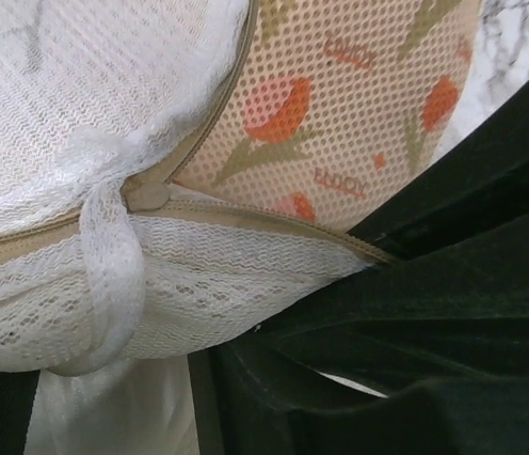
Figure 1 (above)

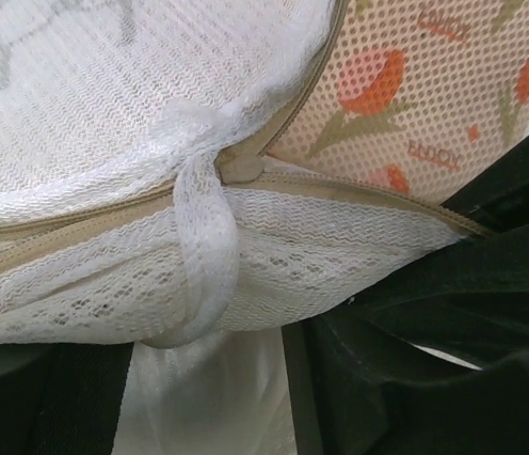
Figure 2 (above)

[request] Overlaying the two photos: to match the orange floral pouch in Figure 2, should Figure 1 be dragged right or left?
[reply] Right.
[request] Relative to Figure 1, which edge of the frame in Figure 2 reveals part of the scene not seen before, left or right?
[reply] Left.
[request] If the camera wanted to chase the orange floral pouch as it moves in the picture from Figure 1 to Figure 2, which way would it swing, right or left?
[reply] Right.
